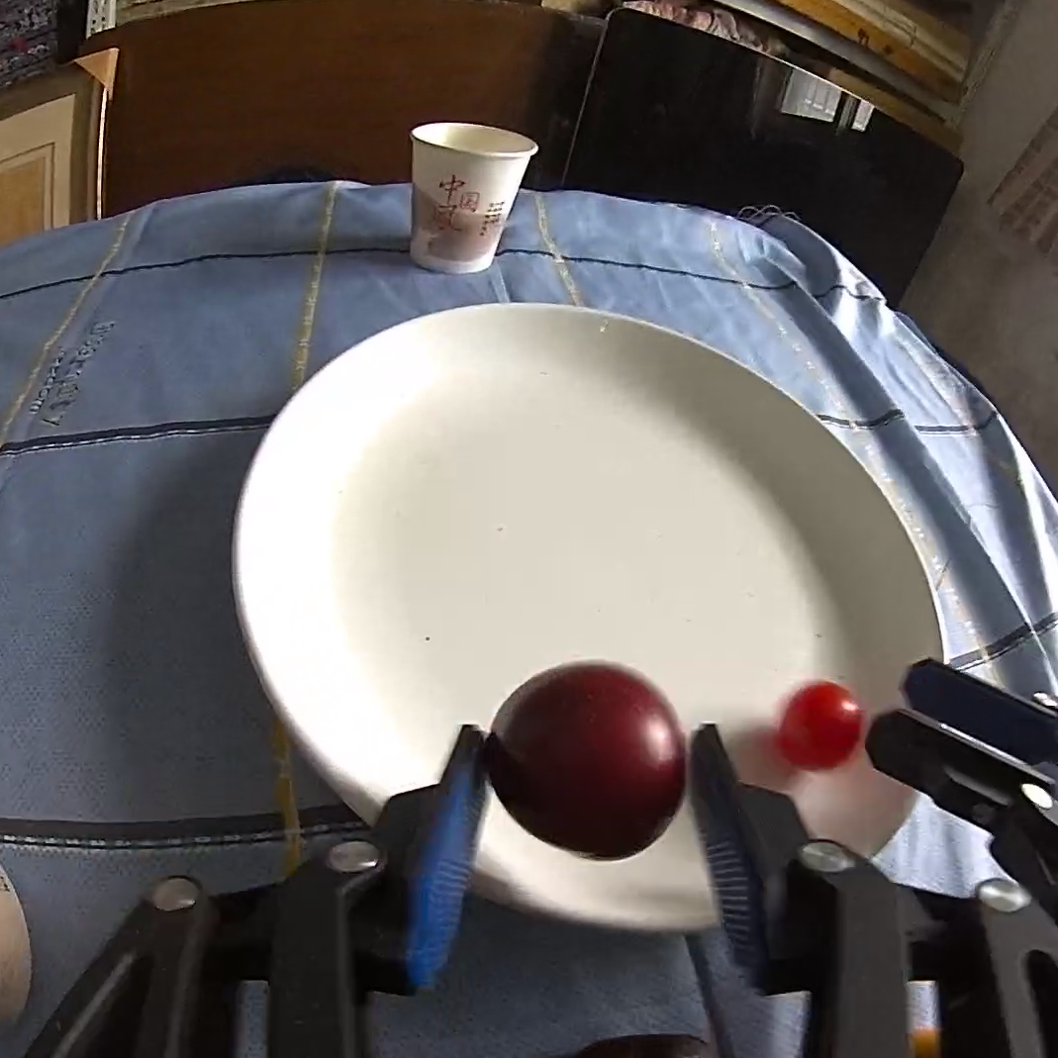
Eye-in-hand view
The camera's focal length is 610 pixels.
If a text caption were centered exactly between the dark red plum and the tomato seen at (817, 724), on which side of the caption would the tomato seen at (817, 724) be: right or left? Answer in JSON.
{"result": "right"}
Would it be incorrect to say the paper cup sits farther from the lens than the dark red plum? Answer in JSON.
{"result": "no"}
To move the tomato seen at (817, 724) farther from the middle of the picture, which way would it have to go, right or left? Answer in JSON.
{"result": "right"}
